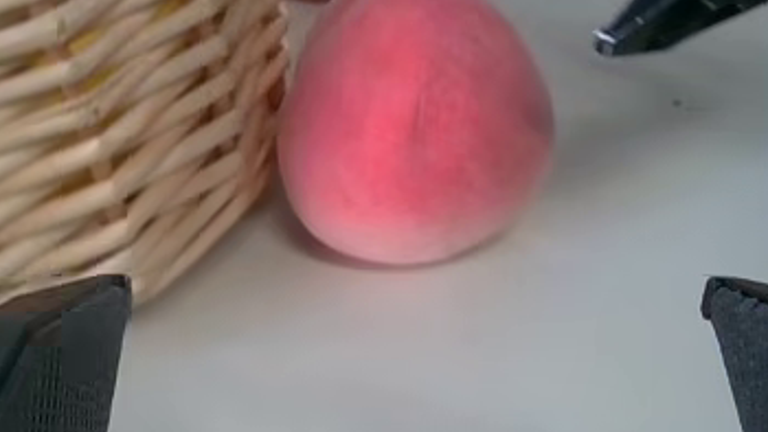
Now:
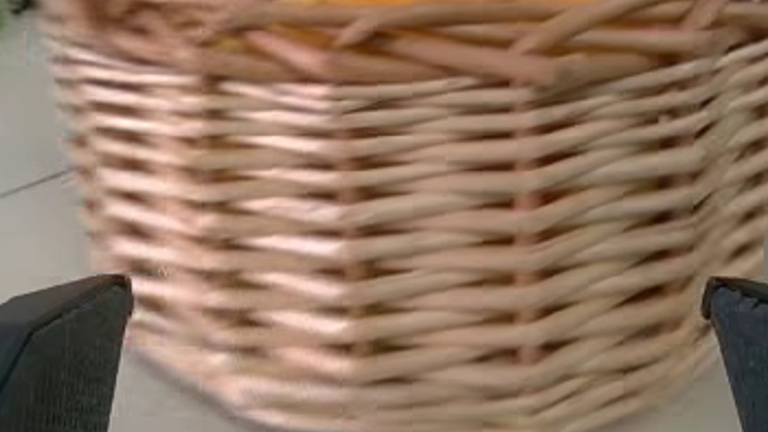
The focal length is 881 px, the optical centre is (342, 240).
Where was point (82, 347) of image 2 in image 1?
on the gripper
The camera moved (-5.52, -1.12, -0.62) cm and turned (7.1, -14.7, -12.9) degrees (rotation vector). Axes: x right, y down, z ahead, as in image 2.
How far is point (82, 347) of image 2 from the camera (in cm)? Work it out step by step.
In image 1: it moves with the camera, so can't triangulate
Estimated depth ≈ 8.8 cm
